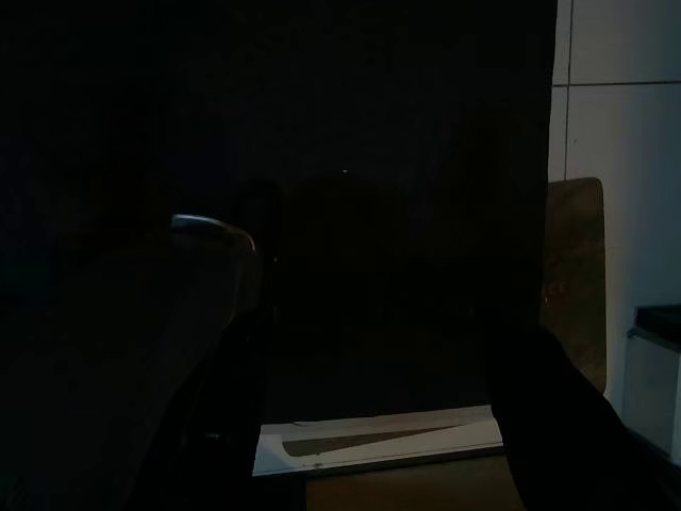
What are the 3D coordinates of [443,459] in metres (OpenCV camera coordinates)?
(0.206, 0.431, 0.869)

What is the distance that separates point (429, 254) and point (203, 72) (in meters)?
0.43

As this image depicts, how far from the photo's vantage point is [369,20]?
0.62m

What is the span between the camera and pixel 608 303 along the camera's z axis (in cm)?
75.4

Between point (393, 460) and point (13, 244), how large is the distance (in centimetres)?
74.9

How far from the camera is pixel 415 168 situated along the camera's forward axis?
652 millimetres

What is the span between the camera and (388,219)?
67.2 cm

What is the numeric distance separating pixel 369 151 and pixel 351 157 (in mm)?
28

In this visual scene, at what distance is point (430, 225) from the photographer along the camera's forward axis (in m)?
0.68

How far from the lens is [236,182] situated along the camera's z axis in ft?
2.03

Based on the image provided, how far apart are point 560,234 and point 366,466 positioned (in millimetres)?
567

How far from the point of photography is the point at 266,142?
2.026 ft

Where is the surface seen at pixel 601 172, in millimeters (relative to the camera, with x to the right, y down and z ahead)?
(431, -122, 711)

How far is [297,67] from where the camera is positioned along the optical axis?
608 mm

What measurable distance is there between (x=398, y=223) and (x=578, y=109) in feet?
1.12

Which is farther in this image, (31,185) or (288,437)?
(288,437)

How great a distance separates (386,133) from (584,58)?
0.34 m

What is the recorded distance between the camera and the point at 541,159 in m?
0.68

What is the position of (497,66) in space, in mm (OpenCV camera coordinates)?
(234, -271, 646)

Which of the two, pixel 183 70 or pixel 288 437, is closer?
pixel 183 70
